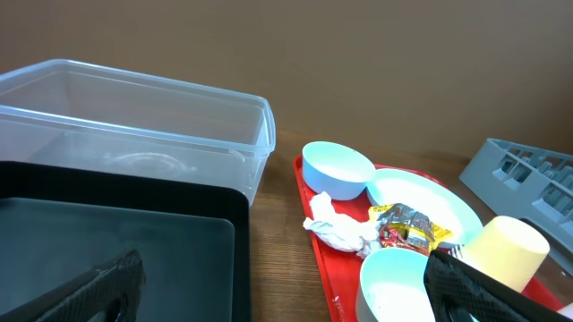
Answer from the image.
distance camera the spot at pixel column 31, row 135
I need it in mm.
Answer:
288mm
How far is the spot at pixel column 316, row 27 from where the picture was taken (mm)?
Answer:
530mm
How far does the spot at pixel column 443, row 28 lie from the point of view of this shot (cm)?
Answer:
55.4cm
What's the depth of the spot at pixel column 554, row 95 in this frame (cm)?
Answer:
65.4cm
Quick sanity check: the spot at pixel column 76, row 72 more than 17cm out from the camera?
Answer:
Yes
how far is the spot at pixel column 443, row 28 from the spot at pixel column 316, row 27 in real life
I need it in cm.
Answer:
24.9cm
